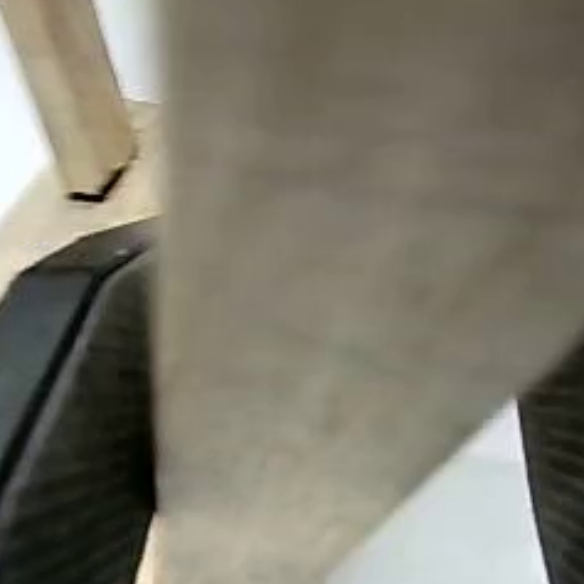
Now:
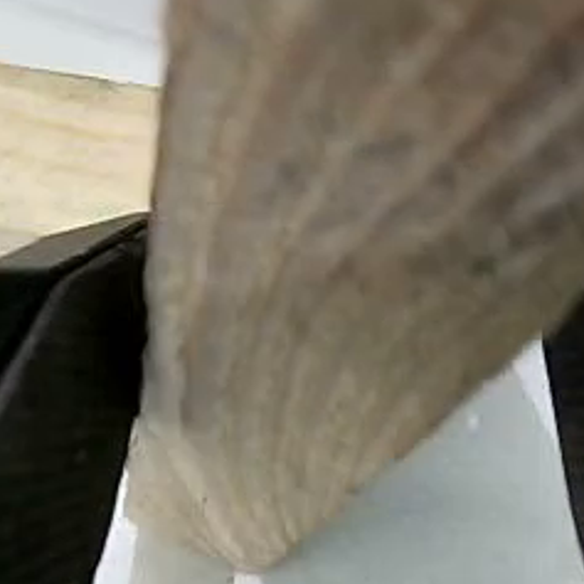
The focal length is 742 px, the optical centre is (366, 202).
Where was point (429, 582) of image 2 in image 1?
out of view
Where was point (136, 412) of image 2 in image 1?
on the gripper
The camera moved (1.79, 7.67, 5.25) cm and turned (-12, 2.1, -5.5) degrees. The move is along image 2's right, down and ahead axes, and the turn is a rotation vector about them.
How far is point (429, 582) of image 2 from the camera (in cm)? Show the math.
Match in image 1: out of view, so can't triangulate
Depth by eye ≈ 12.1 cm
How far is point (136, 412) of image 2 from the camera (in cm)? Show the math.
Match in image 1: it moves with the camera, so can't triangulate
Depth by eye ≈ 8.2 cm
